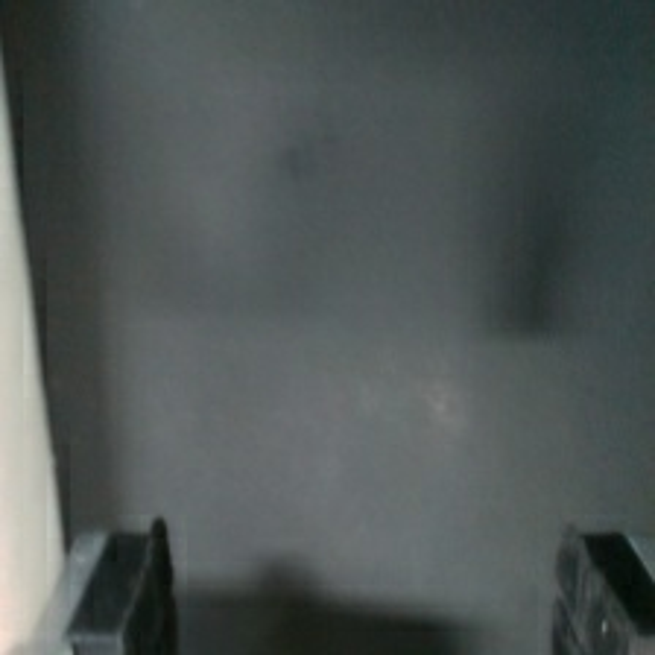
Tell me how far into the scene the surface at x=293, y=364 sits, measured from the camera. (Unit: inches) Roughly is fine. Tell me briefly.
The surface at x=293, y=364 sits about 4 inches away.
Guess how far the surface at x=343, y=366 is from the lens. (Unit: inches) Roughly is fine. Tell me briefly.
Roughly 4 inches from the viewpoint.
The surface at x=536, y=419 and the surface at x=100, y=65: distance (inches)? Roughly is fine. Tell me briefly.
Looks like 4 inches.
